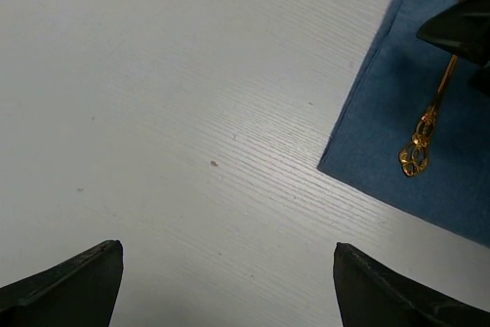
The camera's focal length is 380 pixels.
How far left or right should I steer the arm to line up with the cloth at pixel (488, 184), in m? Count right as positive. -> 0.224
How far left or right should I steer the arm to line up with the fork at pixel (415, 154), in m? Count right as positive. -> 0.160
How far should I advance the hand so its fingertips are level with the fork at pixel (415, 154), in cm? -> 17.0
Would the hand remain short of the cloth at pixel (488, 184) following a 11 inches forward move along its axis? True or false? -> False.
